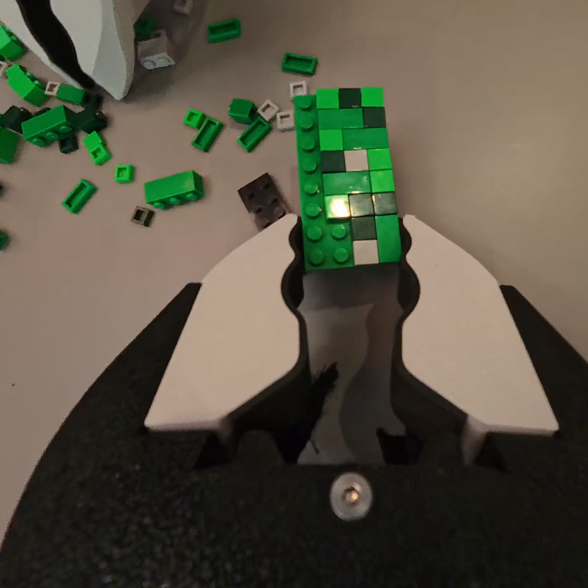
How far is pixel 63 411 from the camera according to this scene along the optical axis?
183 millimetres

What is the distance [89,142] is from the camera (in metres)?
0.19

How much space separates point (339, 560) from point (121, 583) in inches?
1.00

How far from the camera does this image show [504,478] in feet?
0.17

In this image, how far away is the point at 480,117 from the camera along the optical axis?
13.4 cm

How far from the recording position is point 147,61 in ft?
0.58

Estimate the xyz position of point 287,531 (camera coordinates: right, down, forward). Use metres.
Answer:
(0.000, 0.030, 0.051)

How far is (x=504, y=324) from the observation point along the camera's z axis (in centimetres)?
7.7

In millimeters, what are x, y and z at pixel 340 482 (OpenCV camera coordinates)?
(7, 26, 55)

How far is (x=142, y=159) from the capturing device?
0.18 metres

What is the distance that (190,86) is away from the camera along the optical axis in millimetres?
176

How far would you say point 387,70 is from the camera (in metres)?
0.15

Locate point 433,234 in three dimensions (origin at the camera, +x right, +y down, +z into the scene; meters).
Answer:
(0.045, -0.019, 0.106)
